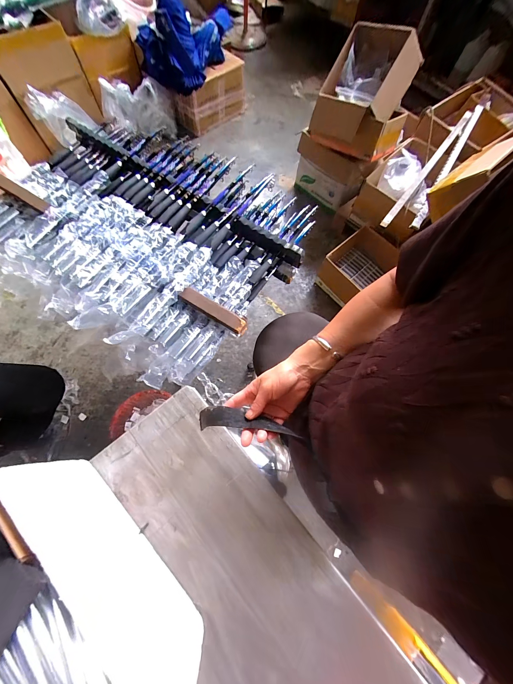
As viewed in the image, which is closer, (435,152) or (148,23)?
(435,152)

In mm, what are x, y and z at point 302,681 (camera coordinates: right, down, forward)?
(67, 499, 377)

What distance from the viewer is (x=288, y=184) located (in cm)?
178.0

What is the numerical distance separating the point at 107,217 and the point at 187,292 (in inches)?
13.33

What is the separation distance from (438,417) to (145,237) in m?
0.789

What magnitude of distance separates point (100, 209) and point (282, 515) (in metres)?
0.911

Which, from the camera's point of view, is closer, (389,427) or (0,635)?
(389,427)

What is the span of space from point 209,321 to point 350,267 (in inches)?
43.33

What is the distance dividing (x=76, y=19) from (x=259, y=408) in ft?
8.637

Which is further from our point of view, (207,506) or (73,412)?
(73,412)

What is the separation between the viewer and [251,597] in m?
0.406

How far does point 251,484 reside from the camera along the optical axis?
0.466 m

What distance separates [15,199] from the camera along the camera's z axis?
0.799 m

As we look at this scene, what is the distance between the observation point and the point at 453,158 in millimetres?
1294

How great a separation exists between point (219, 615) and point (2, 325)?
1684 mm

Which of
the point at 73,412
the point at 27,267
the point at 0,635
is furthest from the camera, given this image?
the point at 73,412

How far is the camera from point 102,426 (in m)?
1.230

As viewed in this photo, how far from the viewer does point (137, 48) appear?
1621 mm

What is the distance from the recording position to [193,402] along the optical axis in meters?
0.508

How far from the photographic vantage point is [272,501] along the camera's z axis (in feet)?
1.501

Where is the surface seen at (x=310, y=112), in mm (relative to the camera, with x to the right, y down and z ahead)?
(435, -1849, 2068)

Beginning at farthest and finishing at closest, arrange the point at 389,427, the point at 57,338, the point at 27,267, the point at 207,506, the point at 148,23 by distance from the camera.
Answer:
the point at 148,23, the point at 57,338, the point at 27,267, the point at 207,506, the point at 389,427

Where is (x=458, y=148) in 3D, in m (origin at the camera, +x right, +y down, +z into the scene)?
(1.012, -0.969, 1.287)
